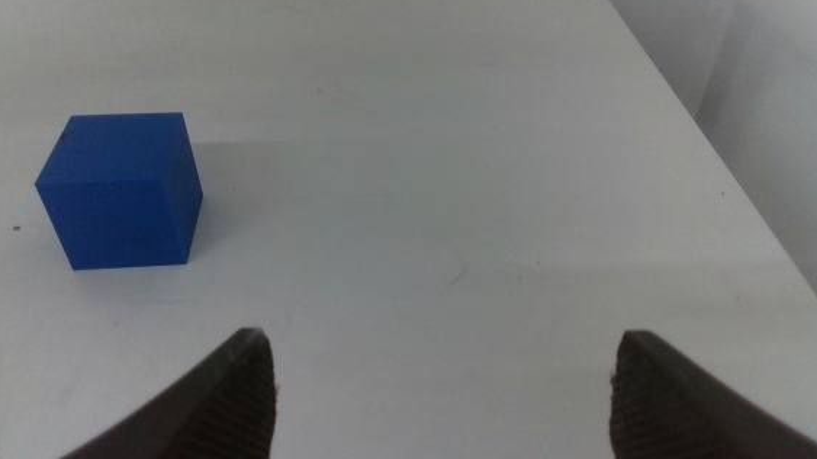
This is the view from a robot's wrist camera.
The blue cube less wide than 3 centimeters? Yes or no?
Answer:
no
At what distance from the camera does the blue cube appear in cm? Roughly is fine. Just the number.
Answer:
27
